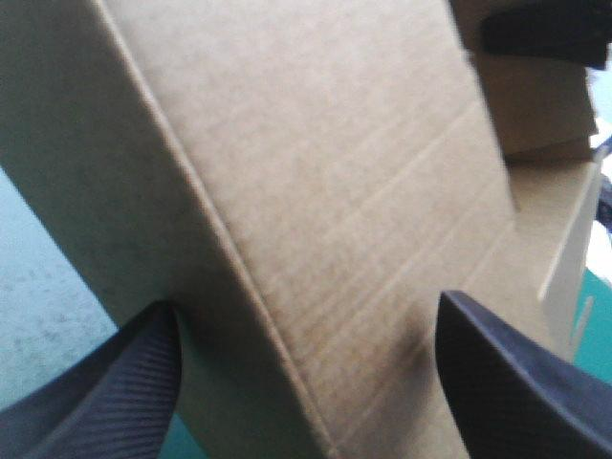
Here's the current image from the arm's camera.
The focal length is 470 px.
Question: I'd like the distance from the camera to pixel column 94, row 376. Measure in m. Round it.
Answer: 0.08m.

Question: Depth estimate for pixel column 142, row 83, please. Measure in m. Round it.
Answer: 0.08m.

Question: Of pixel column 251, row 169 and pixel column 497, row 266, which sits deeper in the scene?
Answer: Pixel column 497, row 266.

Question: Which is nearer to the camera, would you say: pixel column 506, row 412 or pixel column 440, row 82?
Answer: Pixel column 506, row 412.

